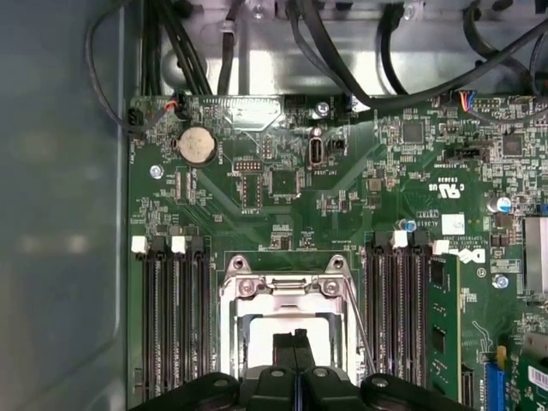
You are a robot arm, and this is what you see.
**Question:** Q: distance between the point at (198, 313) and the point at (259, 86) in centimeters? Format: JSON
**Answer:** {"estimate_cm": 14.0}

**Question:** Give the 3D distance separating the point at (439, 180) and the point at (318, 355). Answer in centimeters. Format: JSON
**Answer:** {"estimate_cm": 11.9}

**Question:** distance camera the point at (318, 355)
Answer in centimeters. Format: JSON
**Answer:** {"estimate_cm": 18.0}

